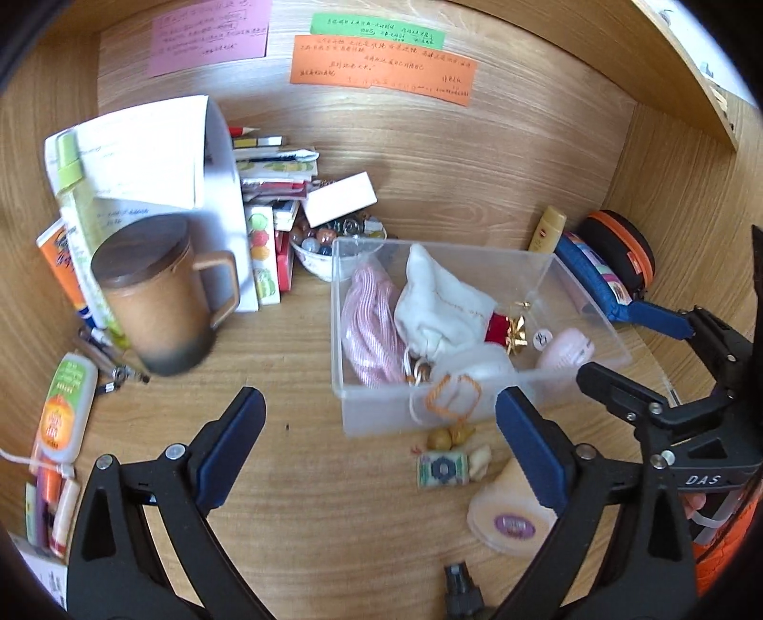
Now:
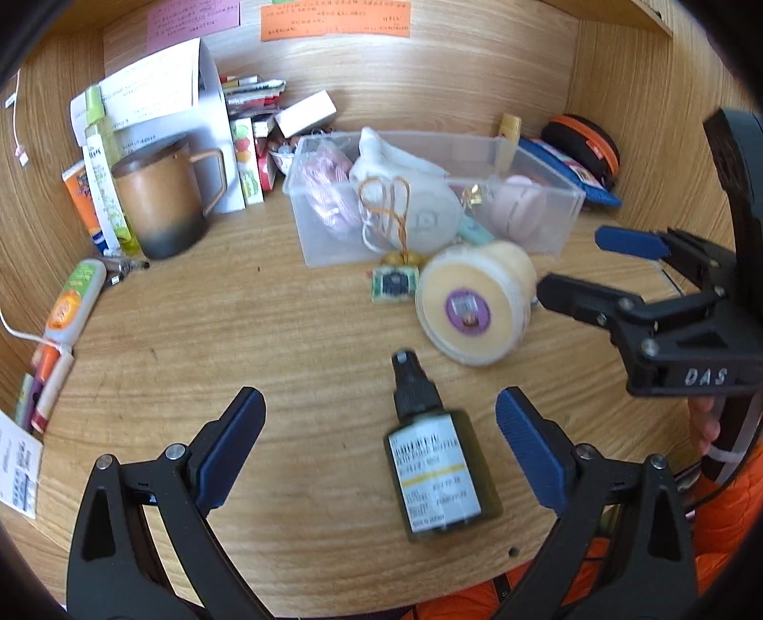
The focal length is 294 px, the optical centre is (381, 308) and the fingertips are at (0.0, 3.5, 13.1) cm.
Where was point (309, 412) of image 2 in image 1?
[365, 597]
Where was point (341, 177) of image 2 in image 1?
[385, 313]
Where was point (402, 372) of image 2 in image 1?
[454, 582]
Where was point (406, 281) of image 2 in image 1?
[454, 469]
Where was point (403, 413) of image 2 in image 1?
[454, 614]
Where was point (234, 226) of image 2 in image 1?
[248, 341]
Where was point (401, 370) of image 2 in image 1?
[454, 580]
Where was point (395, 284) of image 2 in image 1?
[443, 475]
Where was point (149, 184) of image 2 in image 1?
[143, 303]
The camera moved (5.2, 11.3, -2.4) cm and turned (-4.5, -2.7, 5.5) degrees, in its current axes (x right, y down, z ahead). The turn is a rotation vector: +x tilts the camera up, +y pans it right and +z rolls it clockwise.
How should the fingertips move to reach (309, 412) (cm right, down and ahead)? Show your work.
In image 1: (365, 597)
Lens distortion: too large to triangulate
Estimated depth ~ 15.2 cm
Right of the camera ~ -4.0 cm
Down from the camera ~ 5.7 cm
From the fingertips = (right, down, depth) - fingertips = (-4.0, 5.7, 15.2) - (0.0, 3.5, 13.1) = (-4.0, 2.2, 2.1) cm
Between the fingers? no
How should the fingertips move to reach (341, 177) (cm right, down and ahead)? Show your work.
In image 1: (385, 313)
Lens distortion: too large to triangulate
Estimated depth ~ 25.5 cm
Right of the camera ~ -3.8 cm
Down from the camera ~ -12.4 cm
From the fingertips = (right, down, depth) - fingertips = (-3.8, -12.4, 25.5) - (0.0, 3.5, 13.1) = (-3.8, -15.9, 12.4) cm
Between the fingers? no
